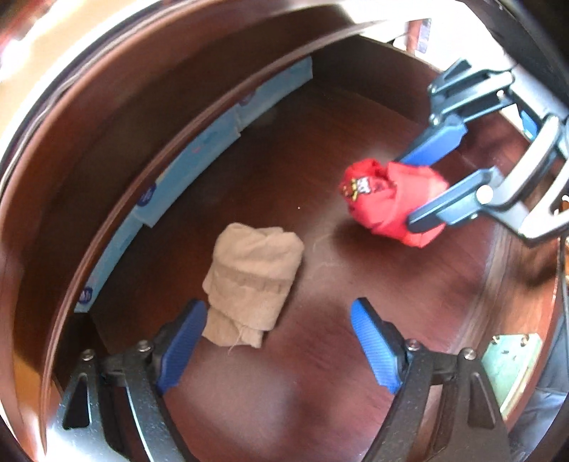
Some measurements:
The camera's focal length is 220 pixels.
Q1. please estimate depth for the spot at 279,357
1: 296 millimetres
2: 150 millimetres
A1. 2

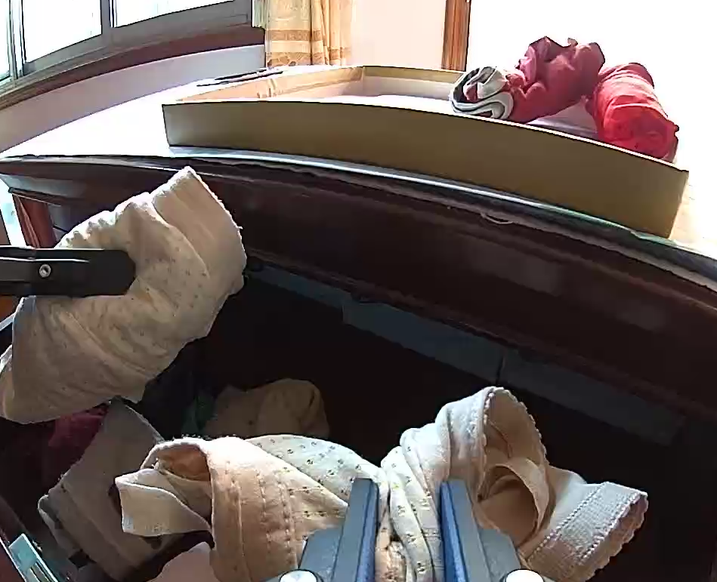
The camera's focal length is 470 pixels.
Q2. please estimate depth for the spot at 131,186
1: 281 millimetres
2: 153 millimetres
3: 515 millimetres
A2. 1

